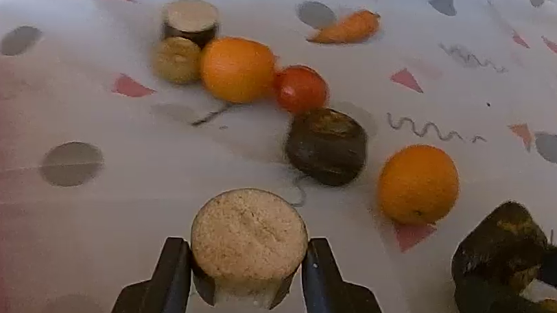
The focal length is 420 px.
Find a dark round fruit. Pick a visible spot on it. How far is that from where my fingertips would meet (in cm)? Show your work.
Where the fingertips would meet: at (243, 247), depth ~ 13.1 cm
Dark round fruit: at (325, 141), depth ~ 19.8 cm
Forward = object depth - fingertip depth = 19.8 - 13.1 = 6.7 cm
Right of the fingertips ~ 3.9 cm
Down from the fingertips ~ -3.3 cm
Distance = sqrt(forward**2 + right**2 + down**2) = sqrt(6.7**2 + 3.9**2 + (-3.3)**2) = 8.4 cm
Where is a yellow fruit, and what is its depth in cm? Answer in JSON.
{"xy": [417, 184], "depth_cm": 17.6}
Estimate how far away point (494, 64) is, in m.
0.312
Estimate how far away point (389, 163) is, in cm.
18.8
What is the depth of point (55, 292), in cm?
14.7
